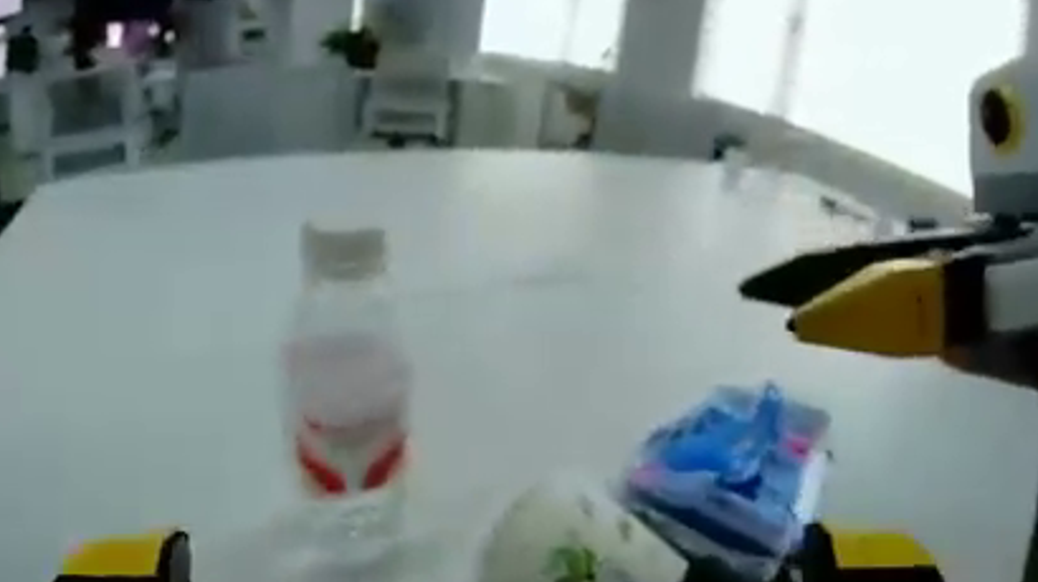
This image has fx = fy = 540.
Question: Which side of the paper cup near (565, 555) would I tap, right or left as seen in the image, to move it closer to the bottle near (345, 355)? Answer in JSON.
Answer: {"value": "right"}

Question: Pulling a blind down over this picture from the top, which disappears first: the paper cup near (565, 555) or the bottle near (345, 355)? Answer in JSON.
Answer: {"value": "the bottle"}

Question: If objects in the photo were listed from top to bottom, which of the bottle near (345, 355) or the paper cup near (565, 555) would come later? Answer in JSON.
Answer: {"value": "the paper cup"}

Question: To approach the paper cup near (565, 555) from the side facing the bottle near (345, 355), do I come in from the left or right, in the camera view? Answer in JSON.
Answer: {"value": "left"}

